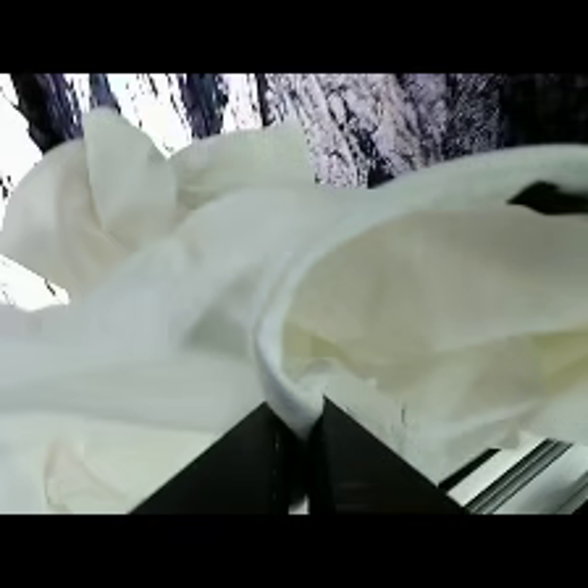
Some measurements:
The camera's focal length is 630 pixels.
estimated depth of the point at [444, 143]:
0.582 metres
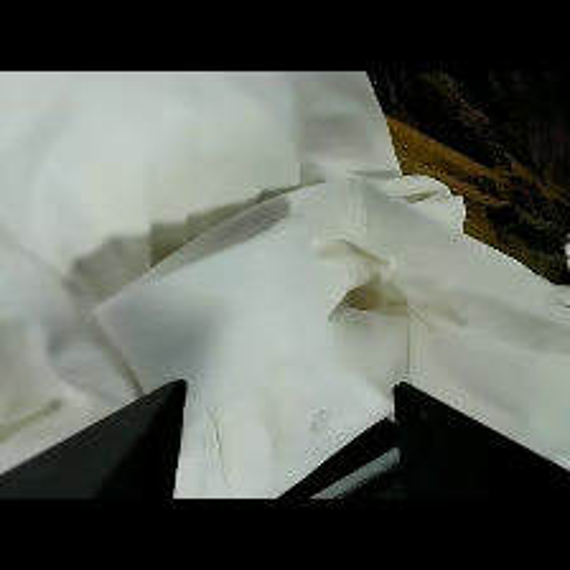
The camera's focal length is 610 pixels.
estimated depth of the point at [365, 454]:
0.470 metres
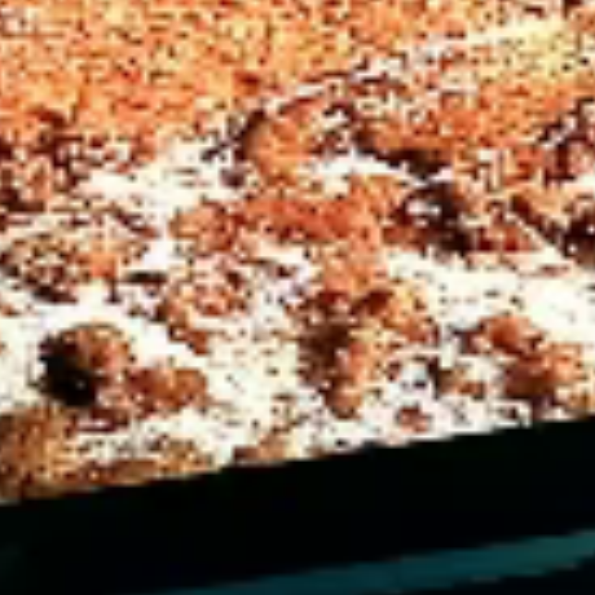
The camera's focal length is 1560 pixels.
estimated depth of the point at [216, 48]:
0.484 metres
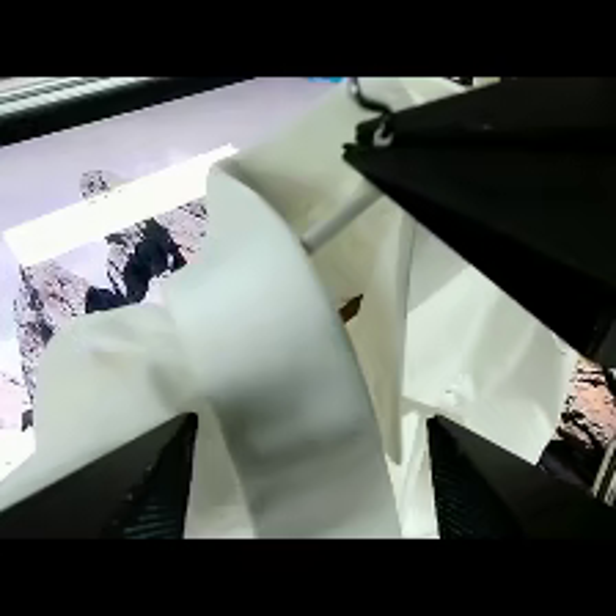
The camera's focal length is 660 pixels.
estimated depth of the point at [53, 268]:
0.739 metres
